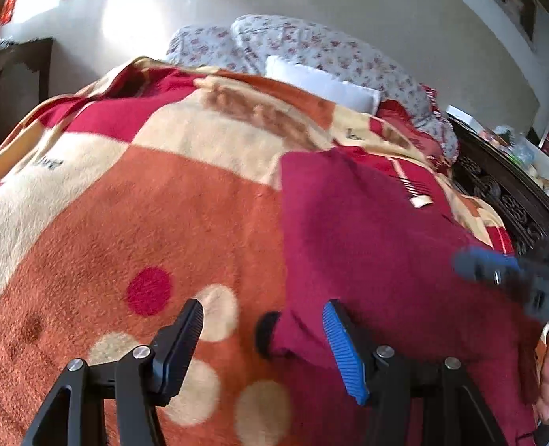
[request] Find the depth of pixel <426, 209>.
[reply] 9.8 in
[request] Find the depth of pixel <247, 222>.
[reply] 7.3 in
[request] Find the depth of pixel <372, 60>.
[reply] 29.1 in
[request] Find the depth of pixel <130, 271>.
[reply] 5.0 in
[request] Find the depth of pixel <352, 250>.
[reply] 5.9 in
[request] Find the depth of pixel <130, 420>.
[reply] 1.5 in
